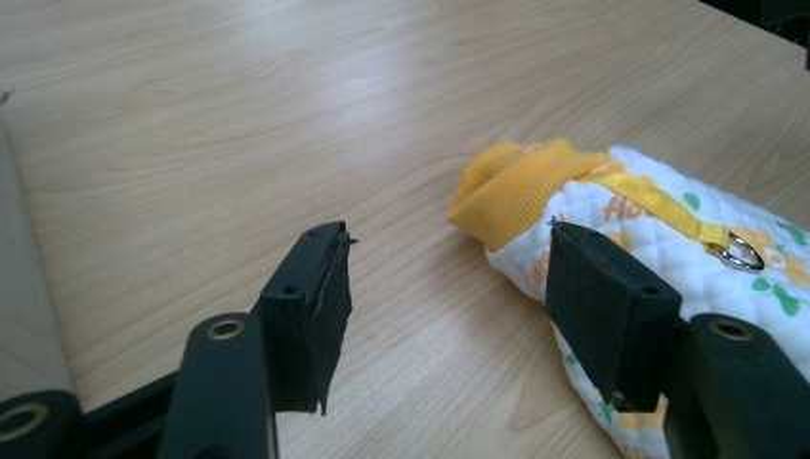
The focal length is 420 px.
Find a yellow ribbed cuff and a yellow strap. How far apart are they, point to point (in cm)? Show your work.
Yellow ribbed cuff: pixel (512, 176), depth ≈ 16.5 cm
Yellow strap: pixel (633, 186), depth ≈ 15.9 cm
Difference across the image ≈ 4.5 cm
Depth difference = 16.5 - 15.9 = 0.6 cm
Distance = sqrt(difference across the image^2 + depth difference^2) = sqrt(4.5^2 + 0.6^2) = 4.5 cm
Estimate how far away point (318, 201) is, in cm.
22.7
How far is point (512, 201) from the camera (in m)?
0.164
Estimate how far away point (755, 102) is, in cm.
31.3
